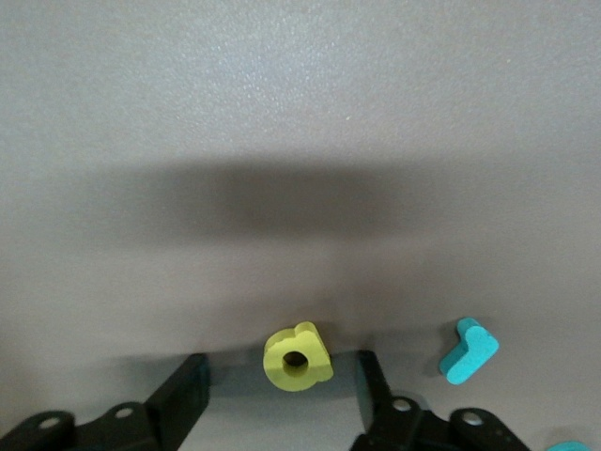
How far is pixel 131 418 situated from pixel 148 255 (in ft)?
0.181

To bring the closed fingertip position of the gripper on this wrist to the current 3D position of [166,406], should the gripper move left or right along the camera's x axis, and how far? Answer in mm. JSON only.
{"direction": "left", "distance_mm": 34}

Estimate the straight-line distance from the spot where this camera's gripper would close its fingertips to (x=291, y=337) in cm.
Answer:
3.3

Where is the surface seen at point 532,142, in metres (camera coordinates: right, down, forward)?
(0.083, -0.031, 0.130)

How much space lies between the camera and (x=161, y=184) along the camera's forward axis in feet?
0.424

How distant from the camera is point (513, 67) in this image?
0.405 ft

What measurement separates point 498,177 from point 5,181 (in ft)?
0.580

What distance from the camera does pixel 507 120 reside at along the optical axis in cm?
12.8

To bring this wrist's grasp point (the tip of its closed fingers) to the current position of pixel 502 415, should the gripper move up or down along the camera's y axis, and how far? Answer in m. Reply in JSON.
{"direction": "down", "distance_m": 0.020}

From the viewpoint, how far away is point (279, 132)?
126mm

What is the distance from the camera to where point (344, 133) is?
0.127 metres

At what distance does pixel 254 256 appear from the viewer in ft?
0.450

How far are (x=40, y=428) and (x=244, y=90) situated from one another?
117 millimetres

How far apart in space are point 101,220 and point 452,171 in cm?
12.9

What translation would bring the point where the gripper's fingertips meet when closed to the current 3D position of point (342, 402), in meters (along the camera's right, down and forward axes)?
(0.027, 0.012, -0.009)

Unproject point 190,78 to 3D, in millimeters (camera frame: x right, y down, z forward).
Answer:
(-38, -51, 121)

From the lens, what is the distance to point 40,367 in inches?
5.75

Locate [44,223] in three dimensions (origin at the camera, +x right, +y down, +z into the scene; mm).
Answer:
(-94, -2, 131)

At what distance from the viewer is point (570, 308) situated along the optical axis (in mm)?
148

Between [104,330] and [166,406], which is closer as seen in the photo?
[166,406]

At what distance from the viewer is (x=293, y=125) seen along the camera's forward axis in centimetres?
12.6

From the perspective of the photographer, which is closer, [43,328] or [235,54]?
[235,54]

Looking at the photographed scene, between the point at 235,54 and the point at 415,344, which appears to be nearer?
the point at 235,54

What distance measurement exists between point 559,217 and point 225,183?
12.6 centimetres

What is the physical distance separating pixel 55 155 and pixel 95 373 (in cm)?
8.7
